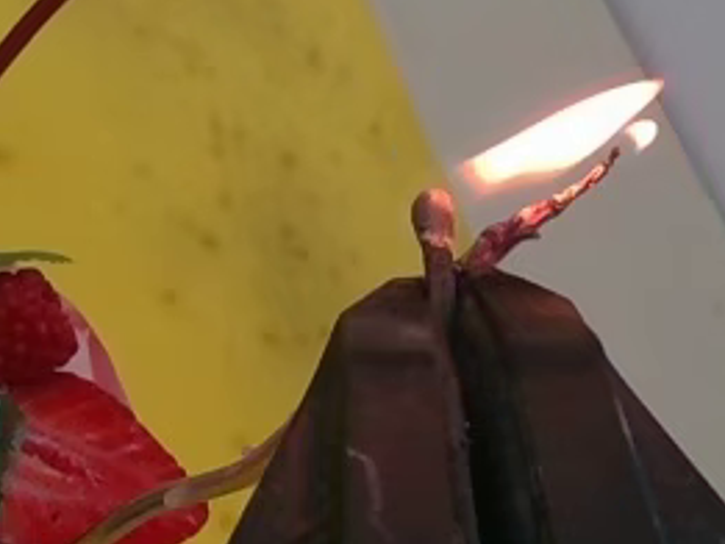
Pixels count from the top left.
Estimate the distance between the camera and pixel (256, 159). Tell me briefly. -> About 36.9 cm from the camera.
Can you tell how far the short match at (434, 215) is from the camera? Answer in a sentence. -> I'd estimate 10.6 cm.
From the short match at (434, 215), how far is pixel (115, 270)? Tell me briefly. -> About 21.4 cm apart.
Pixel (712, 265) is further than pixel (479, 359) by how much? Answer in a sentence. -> It's 52.2 cm deeper.
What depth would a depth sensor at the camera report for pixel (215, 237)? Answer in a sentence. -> It's 33.8 cm away.
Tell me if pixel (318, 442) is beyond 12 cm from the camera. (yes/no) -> No
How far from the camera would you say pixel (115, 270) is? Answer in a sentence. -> I'd say 30.6 cm.
